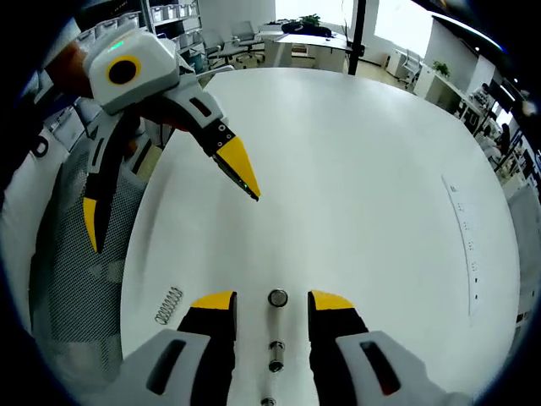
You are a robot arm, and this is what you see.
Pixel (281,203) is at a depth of 8.8 inches.
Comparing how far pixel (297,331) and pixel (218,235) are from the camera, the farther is pixel (218,235).
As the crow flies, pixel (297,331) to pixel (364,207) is 6.9 inches.
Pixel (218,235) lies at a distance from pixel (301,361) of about 6.9 inches.
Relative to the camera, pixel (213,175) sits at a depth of 9.7 inches.
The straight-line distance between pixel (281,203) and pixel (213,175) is 4.3 inches.
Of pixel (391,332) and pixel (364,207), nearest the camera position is pixel (391,332).
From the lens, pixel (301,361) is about 5.4 inches away.
